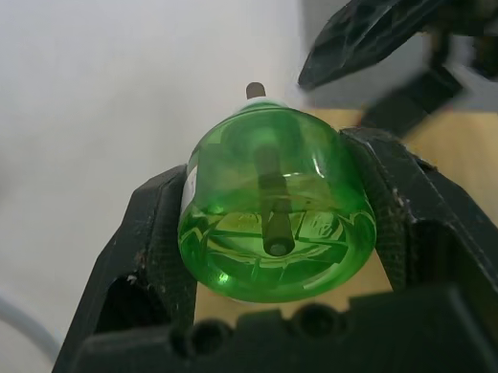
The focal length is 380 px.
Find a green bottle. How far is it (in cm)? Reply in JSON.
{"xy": [278, 220], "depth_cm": 8.0}
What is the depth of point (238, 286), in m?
0.088
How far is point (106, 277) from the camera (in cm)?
6.4
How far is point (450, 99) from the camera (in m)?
0.188
